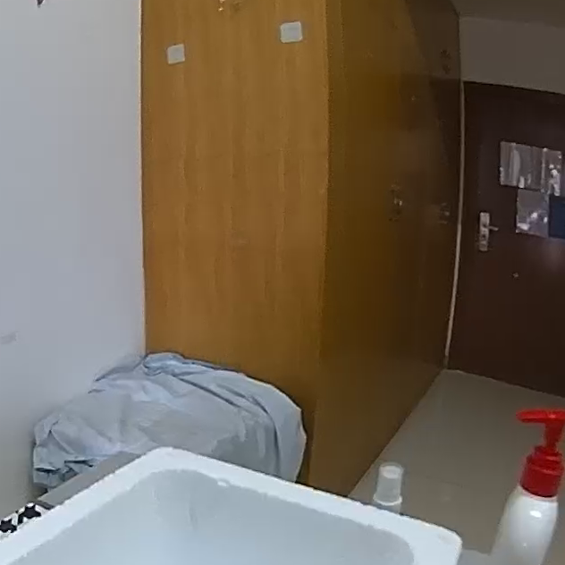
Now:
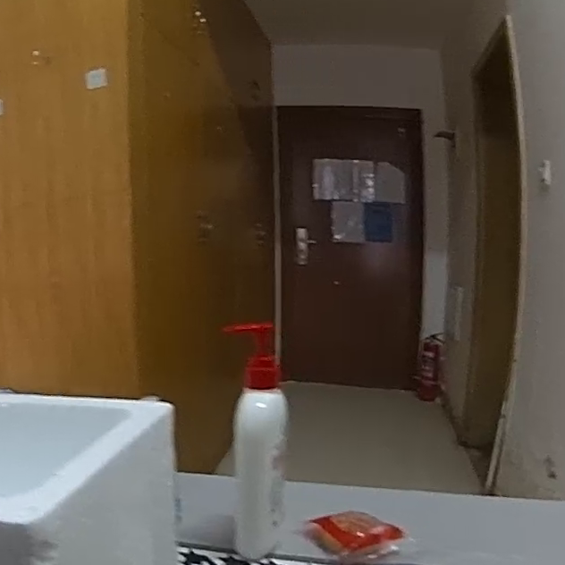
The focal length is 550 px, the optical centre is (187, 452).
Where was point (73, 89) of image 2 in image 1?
[266, 41]
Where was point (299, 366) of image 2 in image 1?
[468, 356]
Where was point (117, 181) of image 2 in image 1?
[313, 146]
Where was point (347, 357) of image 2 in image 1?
[518, 354]
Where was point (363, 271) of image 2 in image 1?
[543, 267]
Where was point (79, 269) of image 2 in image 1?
[265, 236]
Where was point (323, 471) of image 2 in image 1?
[484, 478]
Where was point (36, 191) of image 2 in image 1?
[221, 146]
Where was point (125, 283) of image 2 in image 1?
[315, 258]
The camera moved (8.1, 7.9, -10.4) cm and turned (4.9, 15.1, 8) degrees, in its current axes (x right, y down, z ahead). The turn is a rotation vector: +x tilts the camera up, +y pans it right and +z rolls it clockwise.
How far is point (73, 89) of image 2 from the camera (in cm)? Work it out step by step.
Same point in image 1: (266, 41)
Lens distortion: too large to triangulate
Estimated depth ≈ 130.8 cm
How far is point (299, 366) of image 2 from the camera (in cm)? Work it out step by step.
Same point in image 1: (468, 356)
Lens distortion: too large to triangulate
Estimated depth ≈ 394.9 cm
